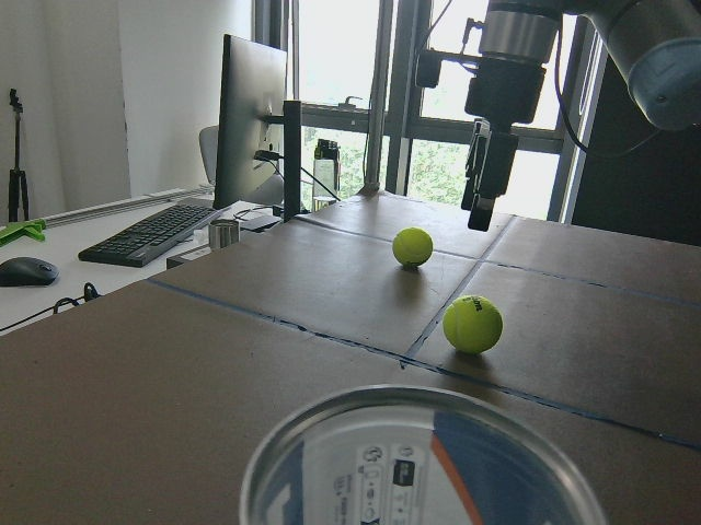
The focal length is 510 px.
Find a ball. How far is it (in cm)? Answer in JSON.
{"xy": [473, 323], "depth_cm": 56.6}
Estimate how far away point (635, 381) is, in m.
0.563
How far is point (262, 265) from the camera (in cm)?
82.3
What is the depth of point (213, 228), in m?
0.928
